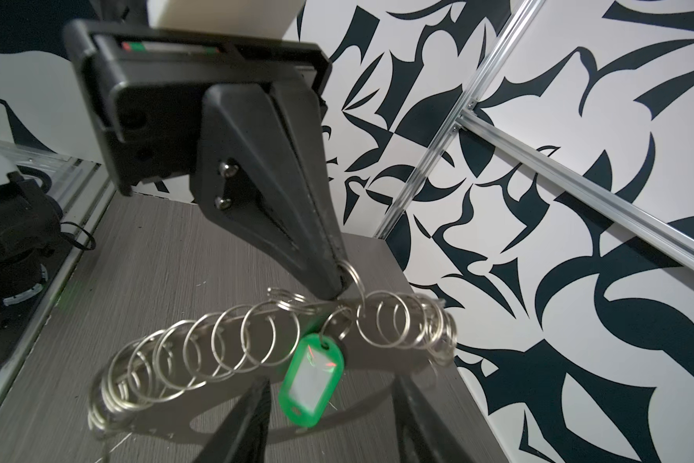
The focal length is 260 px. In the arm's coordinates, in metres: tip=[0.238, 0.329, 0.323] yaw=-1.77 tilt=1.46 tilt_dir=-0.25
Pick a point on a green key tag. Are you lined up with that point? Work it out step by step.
Green key tag: at (300, 392)
Where the gripper would land if lowered straight down: (331, 386)
Error right in the picture ≈ -0.011 m
Error up in the picture ≈ -0.004 m
Picture right, in the arm's axes = (cos(yaw), sin(yaw)) = (cos(-1.77), sin(-1.77)) = (-0.198, -0.980)
Picture up, in the arm's axes = (-sin(yaw), cos(yaw)) = (0.980, -0.198)
Move = error right × picture right + error up × picture up = -0.011 × (-0.198, -0.980) + (-0.004) × (0.980, -0.198) = (-0.002, 0.012) m
New position = tip + move = (0.238, 0.329) + (-0.002, 0.012) = (0.236, 0.341) m
Distance to move = √((-0.002)² + 0.012²) = 0.012 m
Lined up (within 0.02 m)? 0.012 < 0.02, so yes
